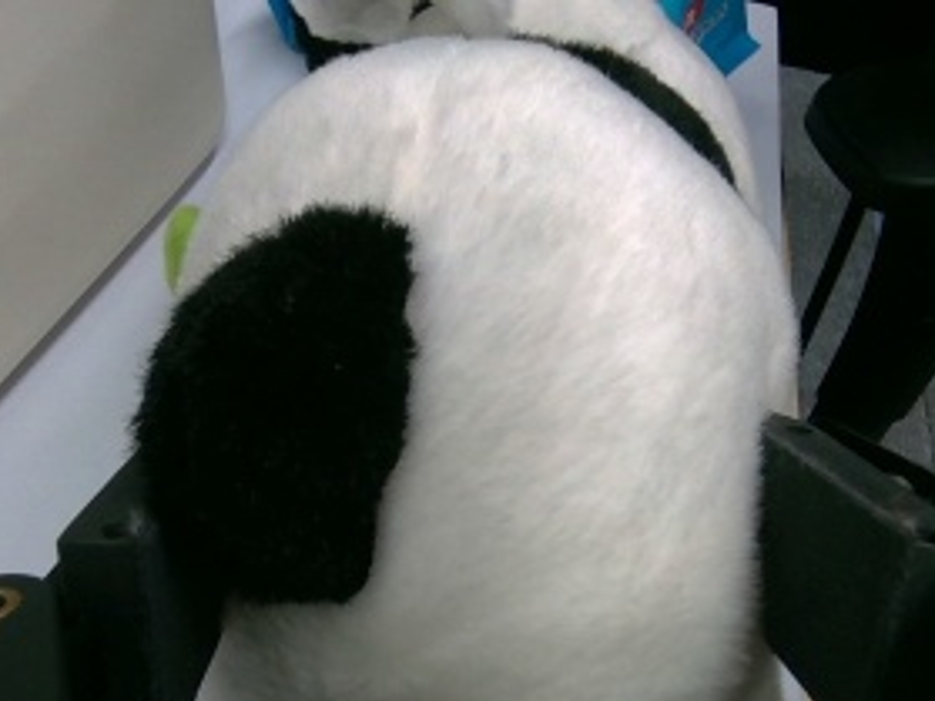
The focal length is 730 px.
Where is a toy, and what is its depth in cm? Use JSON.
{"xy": [541, 420], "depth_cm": 7.7}
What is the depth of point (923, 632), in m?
0.065
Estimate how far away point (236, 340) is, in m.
0.076
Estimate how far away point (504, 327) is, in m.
0.078
